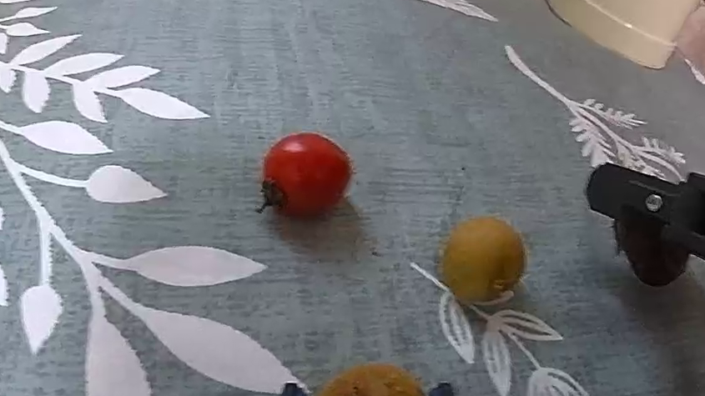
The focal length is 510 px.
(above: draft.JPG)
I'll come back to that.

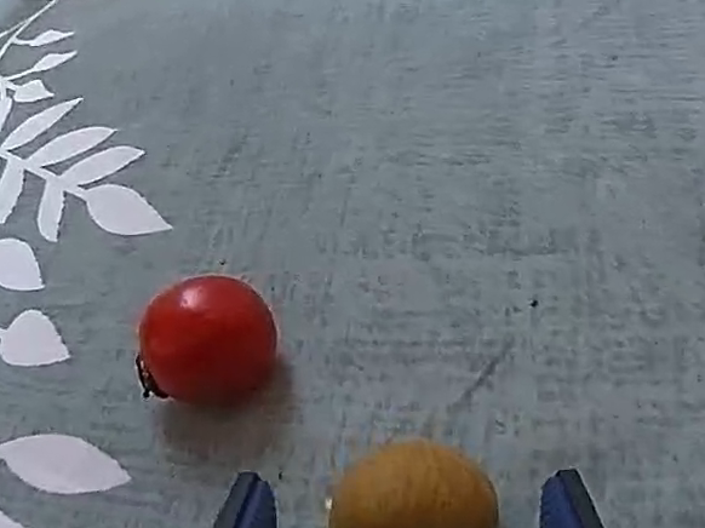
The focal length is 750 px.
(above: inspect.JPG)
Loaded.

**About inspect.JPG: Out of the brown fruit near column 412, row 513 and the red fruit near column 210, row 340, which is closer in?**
The brown fruit sits closer.

